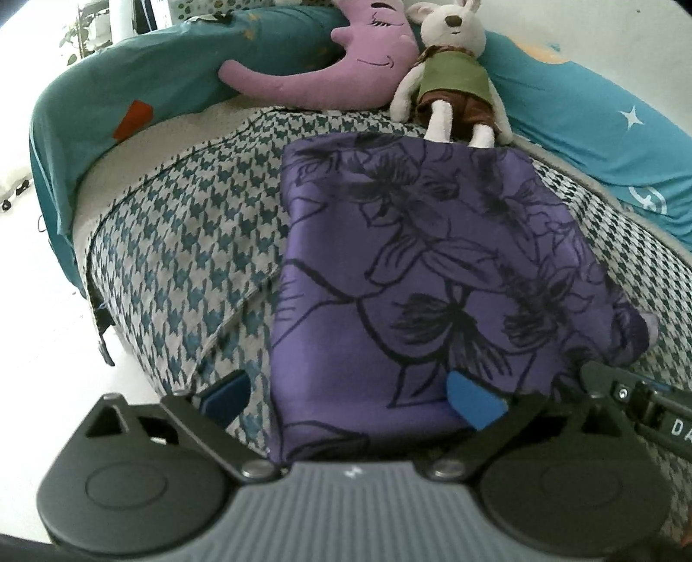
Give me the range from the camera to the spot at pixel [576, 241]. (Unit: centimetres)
20.3 cm
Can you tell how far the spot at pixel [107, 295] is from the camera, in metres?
0.244 m
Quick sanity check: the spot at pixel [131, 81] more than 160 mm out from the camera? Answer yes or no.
Yes
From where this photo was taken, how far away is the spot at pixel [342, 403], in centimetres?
13.0 cm
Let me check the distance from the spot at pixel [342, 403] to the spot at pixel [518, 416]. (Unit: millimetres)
74 mm
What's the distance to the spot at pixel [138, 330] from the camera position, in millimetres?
213 mm
